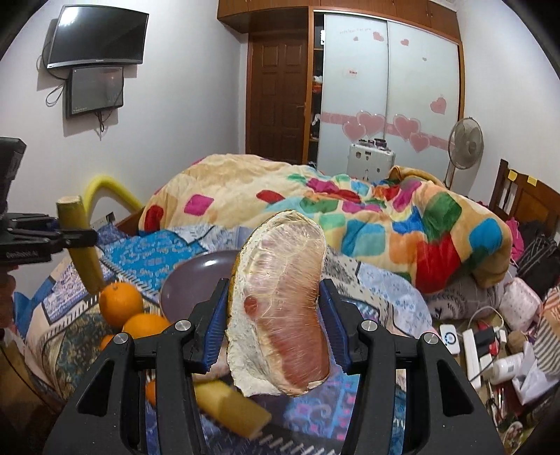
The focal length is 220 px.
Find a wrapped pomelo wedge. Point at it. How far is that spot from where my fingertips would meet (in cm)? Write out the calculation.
Where the fingertips would meet: at (275, 292), depth ≈ 12.9 cm
Wrapped pomelo wedge: at (280, 315), depth ≈ 9.5 cm
Ahead = object depth - fingertip depth = 9.5 - 12.9 = -3.4 cm
Right of the fingertips ≈ 0.2 cm
Down from the fingertips ≈ 0.2 cm
Total distance = √(ahead² + right² + down²) = √((-3.4)² + 0.2² + 0.2²) = 3.4 cm
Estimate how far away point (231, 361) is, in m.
0.083
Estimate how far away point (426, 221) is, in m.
0.559
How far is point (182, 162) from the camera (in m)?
1.773
